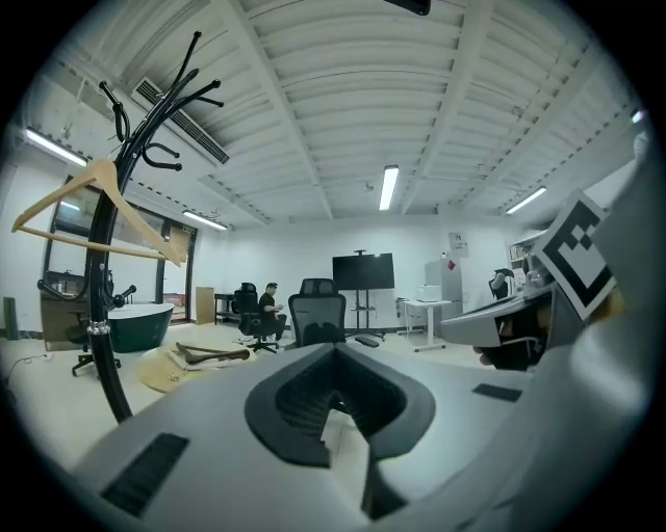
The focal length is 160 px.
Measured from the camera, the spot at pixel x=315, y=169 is 11 feet away.
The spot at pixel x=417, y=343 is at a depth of 12 feet.
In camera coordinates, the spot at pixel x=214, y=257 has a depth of 19 feet.
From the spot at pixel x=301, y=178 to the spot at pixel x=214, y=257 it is 17 feet.
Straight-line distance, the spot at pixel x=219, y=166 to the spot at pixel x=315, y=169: 7 feet.
